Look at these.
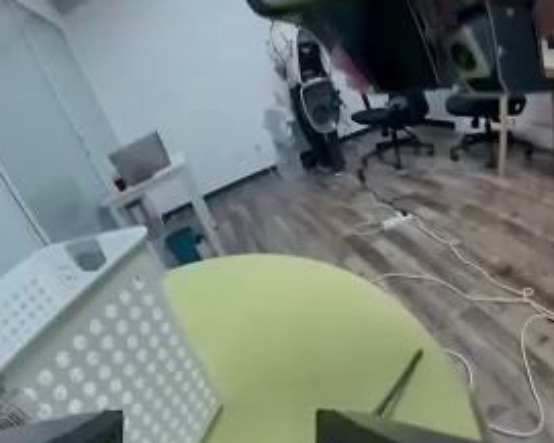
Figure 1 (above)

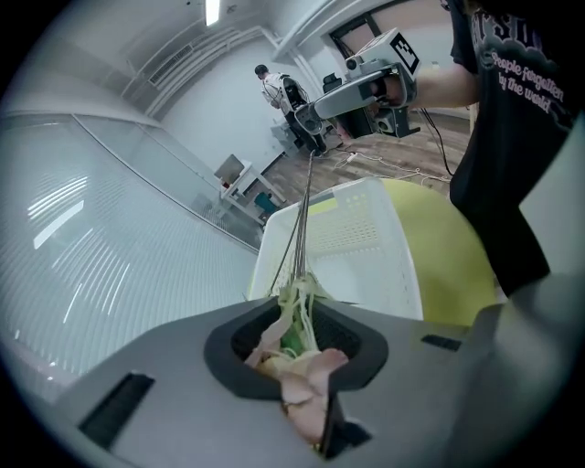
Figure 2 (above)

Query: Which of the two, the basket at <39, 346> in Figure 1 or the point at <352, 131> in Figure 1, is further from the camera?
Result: Farther: the point at <352, 131> in Figure 1
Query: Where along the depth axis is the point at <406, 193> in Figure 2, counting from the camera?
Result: The point at <406, 193> in Figure 2 sits about 36 centimetres away.
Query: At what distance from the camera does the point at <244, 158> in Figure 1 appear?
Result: Around 380 centimetres.
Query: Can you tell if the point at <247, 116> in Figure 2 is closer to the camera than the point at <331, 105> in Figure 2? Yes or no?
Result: no
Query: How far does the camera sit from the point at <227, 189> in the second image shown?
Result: About 169 centimetres from the camera.
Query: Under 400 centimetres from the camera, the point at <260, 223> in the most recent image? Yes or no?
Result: yes
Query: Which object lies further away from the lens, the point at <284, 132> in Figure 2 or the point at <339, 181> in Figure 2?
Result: That would be the point at <284, 132> in Figure 2.
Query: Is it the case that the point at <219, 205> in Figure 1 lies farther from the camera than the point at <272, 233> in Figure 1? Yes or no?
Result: yes
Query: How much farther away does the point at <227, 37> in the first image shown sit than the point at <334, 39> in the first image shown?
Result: My estimate is 316 centimetres.
